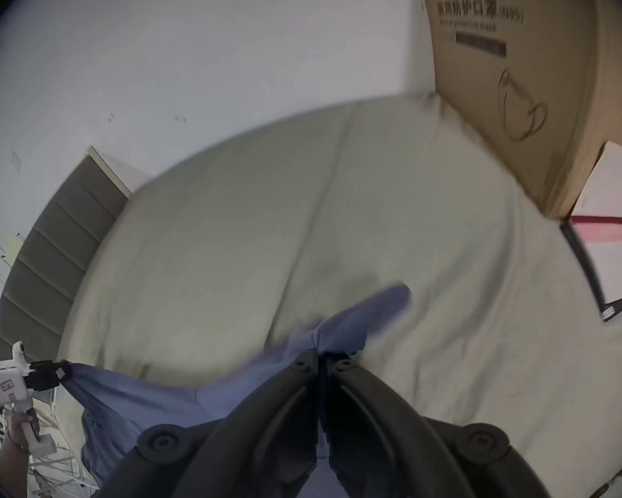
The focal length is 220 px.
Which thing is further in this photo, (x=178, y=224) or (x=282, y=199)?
(x=178, y=224)

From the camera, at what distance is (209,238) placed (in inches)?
15.99

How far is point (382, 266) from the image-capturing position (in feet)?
0.857

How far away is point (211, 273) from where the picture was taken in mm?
348

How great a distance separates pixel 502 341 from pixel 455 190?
232 mm

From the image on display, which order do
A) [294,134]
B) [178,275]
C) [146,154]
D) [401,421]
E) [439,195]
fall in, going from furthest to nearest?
[146,154] → [294,134] → [178,275] → [439,195] → [401,421]

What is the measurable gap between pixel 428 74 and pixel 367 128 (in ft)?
1.258

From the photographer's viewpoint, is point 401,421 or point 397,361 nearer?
point 401,421

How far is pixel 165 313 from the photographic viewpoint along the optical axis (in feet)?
1.089

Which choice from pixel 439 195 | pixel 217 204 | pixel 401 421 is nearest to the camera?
pixel 401 421

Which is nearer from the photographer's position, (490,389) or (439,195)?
(490,389)

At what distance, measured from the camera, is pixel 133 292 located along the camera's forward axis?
406 millimetres

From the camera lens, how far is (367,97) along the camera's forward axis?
2.057 ft

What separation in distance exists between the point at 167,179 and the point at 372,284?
35.68 inches

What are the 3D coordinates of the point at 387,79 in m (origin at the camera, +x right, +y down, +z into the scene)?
(0.243, -0.559, 0.572)

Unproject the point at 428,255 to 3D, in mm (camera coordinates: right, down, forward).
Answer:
(143, 7, 250)

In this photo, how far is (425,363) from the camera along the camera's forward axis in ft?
0.602

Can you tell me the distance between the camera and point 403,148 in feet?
1.282

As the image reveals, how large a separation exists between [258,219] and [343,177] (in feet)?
0.543

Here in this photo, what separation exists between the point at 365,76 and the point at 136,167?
110.6 cm

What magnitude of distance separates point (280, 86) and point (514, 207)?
2.427ft

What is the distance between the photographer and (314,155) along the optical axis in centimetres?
46.4

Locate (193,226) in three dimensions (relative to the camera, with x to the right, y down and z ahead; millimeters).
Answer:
(-262, -53, 457)
